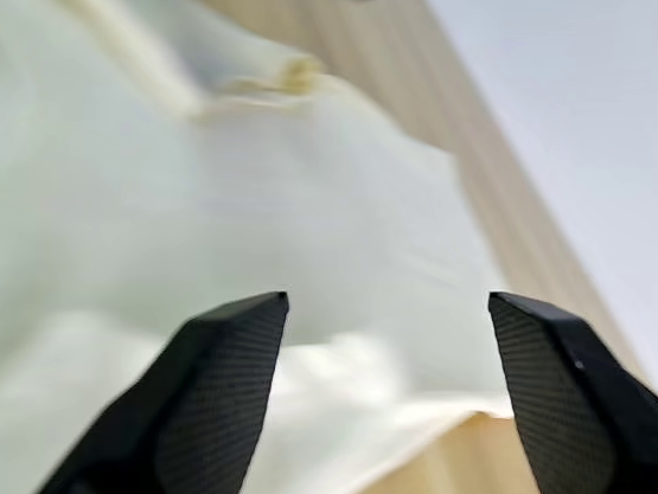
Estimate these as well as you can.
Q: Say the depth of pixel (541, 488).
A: 6.6 cm or so.
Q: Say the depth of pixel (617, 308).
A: 49.1 cm or so.
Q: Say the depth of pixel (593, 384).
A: 5.5 cm or so.
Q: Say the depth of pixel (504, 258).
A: 44.0 cm or so.
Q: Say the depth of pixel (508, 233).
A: 47.8 cm or so.
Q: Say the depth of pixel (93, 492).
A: 4.8 cm or so.
